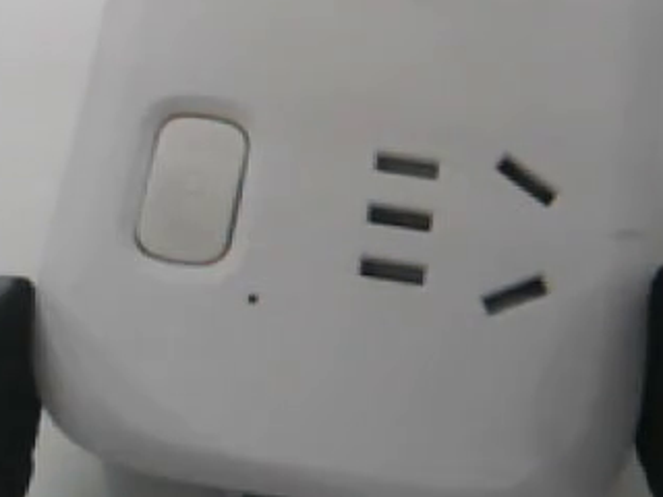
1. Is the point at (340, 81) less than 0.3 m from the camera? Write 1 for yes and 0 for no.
1
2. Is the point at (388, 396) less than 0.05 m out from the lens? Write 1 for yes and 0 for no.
0
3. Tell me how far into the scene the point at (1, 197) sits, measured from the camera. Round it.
0.15 m, roughly.
